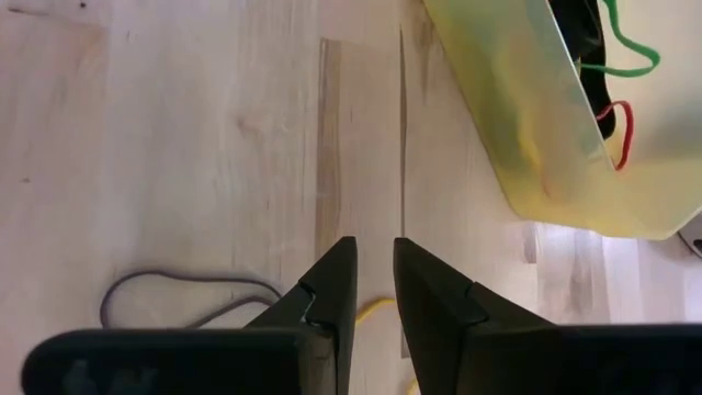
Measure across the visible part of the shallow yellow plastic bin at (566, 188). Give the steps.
Actual span ~ 14.5 cm
Edges: (435, 25), (676, 230)
Span in pixels = sqrt((676 - 435)**2 + (230 - 25)**2) = 316 px
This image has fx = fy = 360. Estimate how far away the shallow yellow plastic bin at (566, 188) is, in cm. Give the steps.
Distance = focal length * actual span / span in pixels = 360 * 14.5 / 316 = 16.5 cm
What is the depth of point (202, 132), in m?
0.151
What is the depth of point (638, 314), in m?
0.229
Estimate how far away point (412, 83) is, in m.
0.188
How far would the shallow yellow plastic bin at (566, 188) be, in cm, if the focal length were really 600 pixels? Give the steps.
Distance = focal length * actual span / span in pixels = 600 * 14.5 / 316 = 27.5 cm
